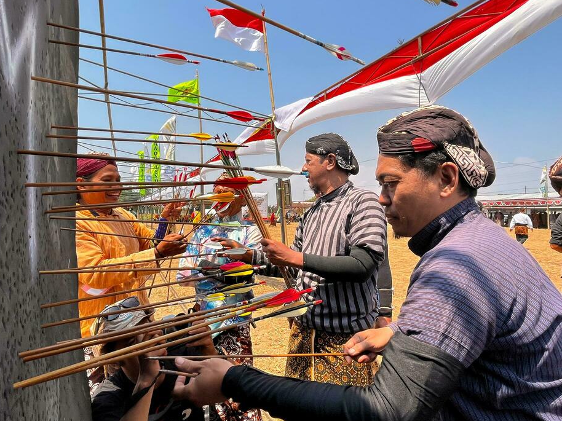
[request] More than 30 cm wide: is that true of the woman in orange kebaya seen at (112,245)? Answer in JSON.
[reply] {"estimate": true}
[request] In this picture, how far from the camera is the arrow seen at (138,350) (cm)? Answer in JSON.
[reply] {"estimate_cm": 83.4}
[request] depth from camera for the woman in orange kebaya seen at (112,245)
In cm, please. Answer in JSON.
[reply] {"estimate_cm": 215.7}
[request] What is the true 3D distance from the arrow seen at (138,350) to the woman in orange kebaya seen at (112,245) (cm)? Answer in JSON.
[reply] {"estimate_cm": 144.4}
